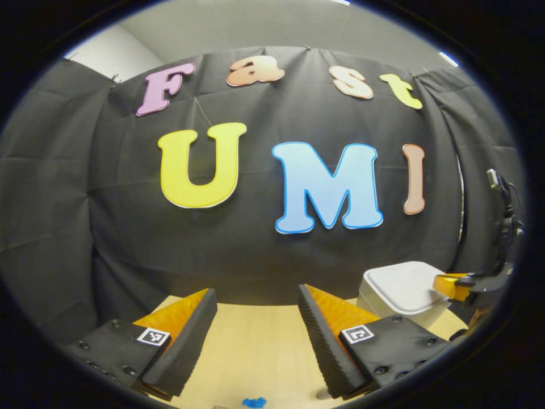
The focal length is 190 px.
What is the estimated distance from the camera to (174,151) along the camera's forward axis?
0.342 metres

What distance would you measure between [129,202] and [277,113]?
41.2cm

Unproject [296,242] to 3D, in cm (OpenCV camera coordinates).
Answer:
(4.9, 8.5, 35.3)

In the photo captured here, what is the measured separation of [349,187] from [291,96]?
0.264 metres

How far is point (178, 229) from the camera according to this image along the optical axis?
1.117ft

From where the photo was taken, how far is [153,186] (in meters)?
0.342

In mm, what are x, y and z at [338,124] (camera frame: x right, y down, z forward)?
(150, -200, 349)

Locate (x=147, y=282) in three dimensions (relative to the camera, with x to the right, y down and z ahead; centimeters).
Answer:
(-31.7, 22.7, 34.4)

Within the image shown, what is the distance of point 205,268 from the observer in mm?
345

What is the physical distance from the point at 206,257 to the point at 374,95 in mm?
611

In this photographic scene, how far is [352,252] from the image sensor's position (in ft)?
1.171

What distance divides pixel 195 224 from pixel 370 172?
0.389 metres

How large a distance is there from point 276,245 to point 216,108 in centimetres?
36.5

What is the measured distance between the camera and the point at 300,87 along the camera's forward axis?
1.144 ft

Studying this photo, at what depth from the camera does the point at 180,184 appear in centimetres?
33.9

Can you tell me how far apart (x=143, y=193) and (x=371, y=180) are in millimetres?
506

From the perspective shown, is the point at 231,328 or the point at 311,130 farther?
the point at 311,130

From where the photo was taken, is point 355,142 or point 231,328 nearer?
point 231,328

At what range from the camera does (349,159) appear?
34.3 centimetres

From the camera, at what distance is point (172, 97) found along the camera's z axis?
345 mm
